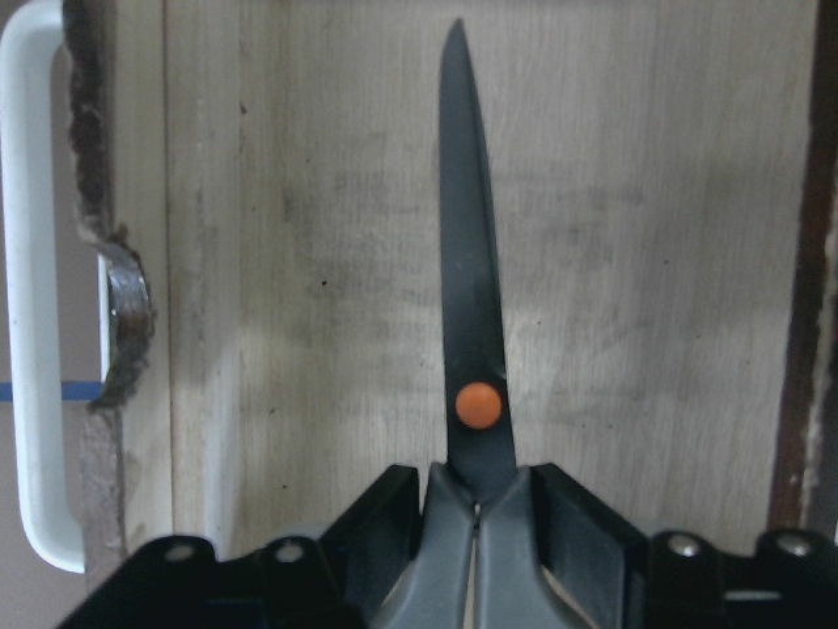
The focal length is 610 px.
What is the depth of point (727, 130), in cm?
20.0
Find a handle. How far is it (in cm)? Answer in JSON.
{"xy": [30, 42], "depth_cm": 16.1}
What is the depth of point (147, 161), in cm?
15.1
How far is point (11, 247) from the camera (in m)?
0.169
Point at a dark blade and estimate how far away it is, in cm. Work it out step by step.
Location: (481, 455)
Endpoints: (445, 46), (485, 500)
Apparent size = √((485 - 445)² + (500 - 46)²) = 456 px
Real size ≈ 9.7 cm
Depth = focal length × real size / apparent size = 610 × 9.7 / 456 = 13.0 cm
